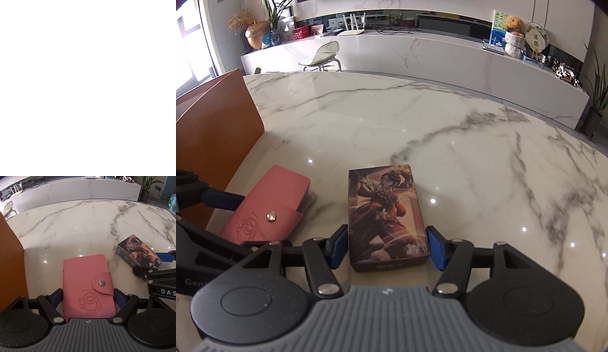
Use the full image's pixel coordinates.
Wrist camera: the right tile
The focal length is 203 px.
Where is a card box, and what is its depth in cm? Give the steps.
Pixel: (388, 216)
Edge pixels: (348, 221), (421, 214)
Size in pixels = √((421 - 348)² + (221 - 214)²) = 73 px
Physical size ≈ 4.9 cm
Depth = focal length × physical size / size in pixels = 203 × 4.9 / 73 = 13.6 cm
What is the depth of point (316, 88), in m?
0.356
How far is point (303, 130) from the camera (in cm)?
26.5
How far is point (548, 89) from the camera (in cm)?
88.1
